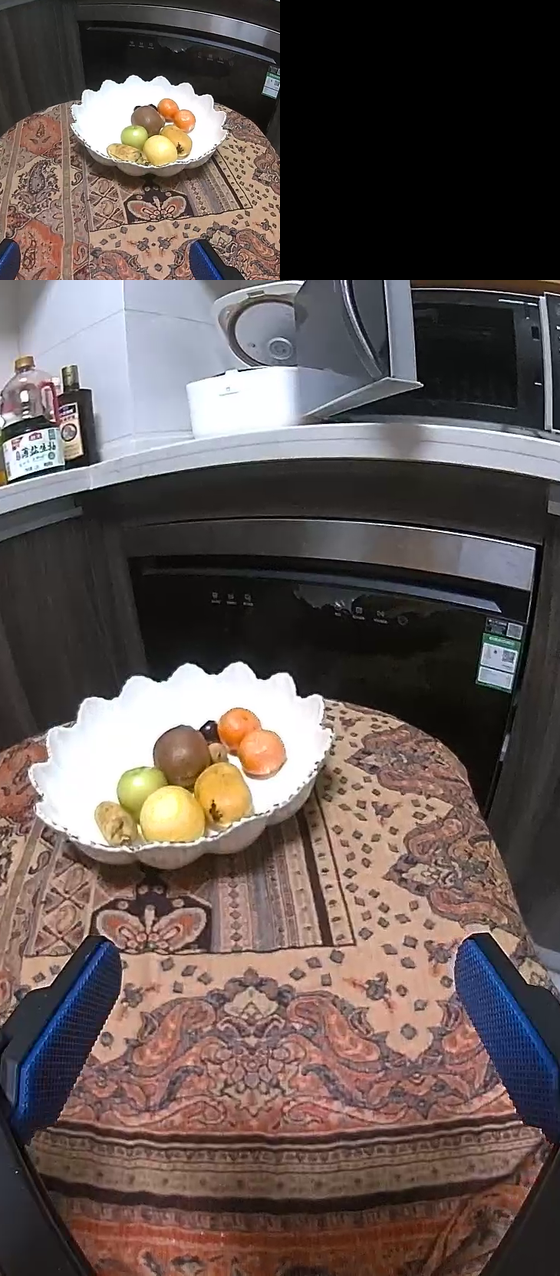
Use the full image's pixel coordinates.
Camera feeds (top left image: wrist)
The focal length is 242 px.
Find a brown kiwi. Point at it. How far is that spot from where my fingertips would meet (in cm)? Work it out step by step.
Where the fingertips would meet: pixel (103, 239), depth ≈ 13.1 cm
Brown kiwi: pixel (147, 118), depth ≈ 42.9 cm
Forward = object depth − fingertip depth = 42.9 − 13.1 = 29.8 cm
Right of the fingertips ≈ 8.0 cm
Down from the fingertips ≈ -14.0 cm
Distance = √(forward² + right² + down²) = √(29.8² + 8.0² + (-14.0)²) = 33.9 cm
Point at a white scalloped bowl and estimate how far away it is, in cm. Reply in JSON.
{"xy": [95, 114], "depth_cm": 47.3}
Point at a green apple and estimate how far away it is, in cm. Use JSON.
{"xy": [134, 136], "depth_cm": 40.1}
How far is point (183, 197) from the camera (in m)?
0.37
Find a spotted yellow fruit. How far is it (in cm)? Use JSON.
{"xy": [178, 140], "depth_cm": 39.4}
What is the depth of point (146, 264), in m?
0.29
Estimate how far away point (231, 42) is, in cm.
46.3
